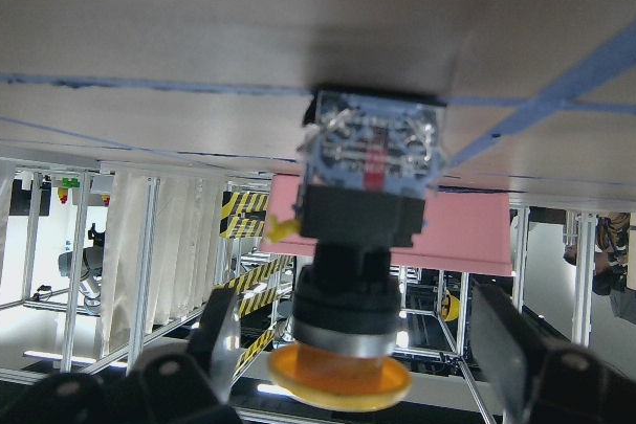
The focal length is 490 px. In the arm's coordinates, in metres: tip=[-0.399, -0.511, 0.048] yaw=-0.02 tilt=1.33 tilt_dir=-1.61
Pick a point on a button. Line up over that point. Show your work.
Button: pixel (343, 376)
Spot straight below the gripper: (370, 119)
Error right in the picture ≈ -0.004 m
Error up in the picture ≈ 0.031 m (measured in the arm's xy plane; from this camera angle, the point appears below the landing spot)
Picture right, in the arm's axes = (cos(yaw), sin(yaw)) = (cos(-0.02), sin(-0.02)) = (1.000, -0.020)
Picture up, in the arm's axes = (-sin(yaw), cos(yaw)) = (0.020, 1.000)
Move = error right × picture right + error up × picture up = -0.004 × (1.000, -0.020) + 0.031 × (0.020, 1.000) = (-0.003, 0.031) m
New position = tip + move = (-0.399, -0.511) + (-0.003, 0.031) = (-0.402, -0.480) m
Distance to move = √((-0.003)² + 0.031²) = 0.031 m
Already lined up (within 0.02 m)? 0.031 ≥ 0.02, so no
